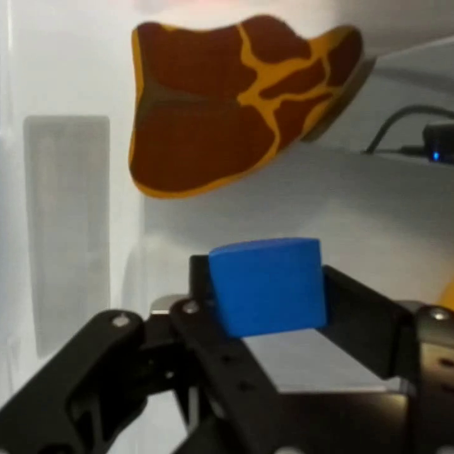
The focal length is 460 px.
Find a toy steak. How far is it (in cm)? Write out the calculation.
Location: (215, 114)
Endpoints: (135, 111), (336, 99)
Apparent size = sqrt((336 - 135)^2 + (111 - 99)^2) = 201 px
Physical size ≈ 7.3 cm
Distance from the camera = focal length * physical size / apparent size = 460 * 7.3 / 201 = 16.7 cm
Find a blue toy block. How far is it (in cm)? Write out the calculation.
Location: (270, 293)
Endpoints: (213, 293), (323, 279)
Apparent size = sqrt((323 - 213)^2 + (293 - 279)^2) = 111 px
Physical size ≈ 3.4 cm
Distance from the camera = focal length * physical size / apparent size = 460 * 3.4 / 111 = 14.1 cm
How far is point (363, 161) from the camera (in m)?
0.170
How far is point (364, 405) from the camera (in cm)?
9.2
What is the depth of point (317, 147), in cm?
17.6
